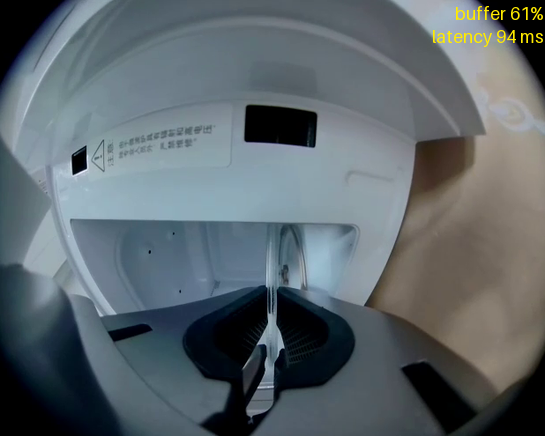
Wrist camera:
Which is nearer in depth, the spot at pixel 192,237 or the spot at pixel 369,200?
The spot at pixel 369,200
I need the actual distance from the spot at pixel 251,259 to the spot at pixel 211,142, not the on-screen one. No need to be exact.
35 cm
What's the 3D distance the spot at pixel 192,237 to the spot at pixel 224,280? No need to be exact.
17 cm
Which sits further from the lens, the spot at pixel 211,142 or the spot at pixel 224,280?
The spot at pixel 224,280
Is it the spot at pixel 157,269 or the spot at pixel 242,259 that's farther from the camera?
The spot at pixel 242,259
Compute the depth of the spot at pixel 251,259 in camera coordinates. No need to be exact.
35 cm
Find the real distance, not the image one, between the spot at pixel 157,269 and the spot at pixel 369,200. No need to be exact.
25 cm
